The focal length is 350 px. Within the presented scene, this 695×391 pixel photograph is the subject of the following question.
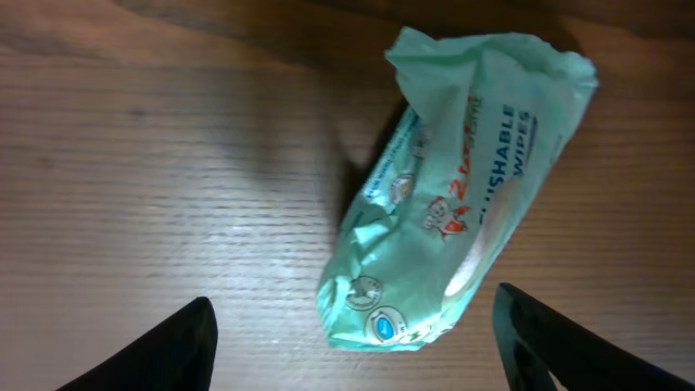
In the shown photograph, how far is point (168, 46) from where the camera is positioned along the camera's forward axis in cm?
11.5

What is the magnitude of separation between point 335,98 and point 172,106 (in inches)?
2.24

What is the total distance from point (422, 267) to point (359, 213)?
3.1 centimetres

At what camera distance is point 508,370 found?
0.09m

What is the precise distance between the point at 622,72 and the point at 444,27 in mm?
72

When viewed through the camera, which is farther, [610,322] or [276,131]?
[610,322]

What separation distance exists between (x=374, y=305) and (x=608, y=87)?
12.1 cm

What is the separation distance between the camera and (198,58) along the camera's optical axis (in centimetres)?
11.7

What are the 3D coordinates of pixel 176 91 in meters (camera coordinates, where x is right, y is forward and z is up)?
(-0.058, 0.120, 0.035)

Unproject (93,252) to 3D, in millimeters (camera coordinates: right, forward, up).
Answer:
(-98, 137, -23)

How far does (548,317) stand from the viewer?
0.237 ft

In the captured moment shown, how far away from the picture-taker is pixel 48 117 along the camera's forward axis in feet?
0.39

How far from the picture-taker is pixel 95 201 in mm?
131

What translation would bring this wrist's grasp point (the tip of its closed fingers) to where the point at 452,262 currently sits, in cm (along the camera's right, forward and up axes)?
(3.2, 0.8, 1.5)

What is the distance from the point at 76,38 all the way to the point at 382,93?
102 mm

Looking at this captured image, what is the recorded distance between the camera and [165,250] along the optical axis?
5.50 inches

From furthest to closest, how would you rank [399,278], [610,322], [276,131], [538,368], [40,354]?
[610,322] → [40,354] → [276,131] → [399,278] → [538,368]

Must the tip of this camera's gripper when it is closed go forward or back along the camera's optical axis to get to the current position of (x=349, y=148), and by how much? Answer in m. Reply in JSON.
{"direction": "forward", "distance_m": 0.037}

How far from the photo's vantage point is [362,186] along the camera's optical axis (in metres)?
0.14

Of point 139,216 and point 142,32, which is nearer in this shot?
point 142,32

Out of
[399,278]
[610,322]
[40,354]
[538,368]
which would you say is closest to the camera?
[538,368]

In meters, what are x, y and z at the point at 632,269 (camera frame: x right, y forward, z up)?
(0.135, 0.163, -0.036)

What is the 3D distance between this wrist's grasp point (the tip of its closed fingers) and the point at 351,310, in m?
0.02

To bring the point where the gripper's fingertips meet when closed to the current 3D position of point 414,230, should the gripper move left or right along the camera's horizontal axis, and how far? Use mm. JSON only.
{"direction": "right", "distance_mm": 22}

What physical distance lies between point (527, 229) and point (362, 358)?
0.10 m

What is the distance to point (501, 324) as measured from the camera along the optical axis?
0.299 ft

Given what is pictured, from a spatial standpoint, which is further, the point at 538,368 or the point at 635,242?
the point at 635,242
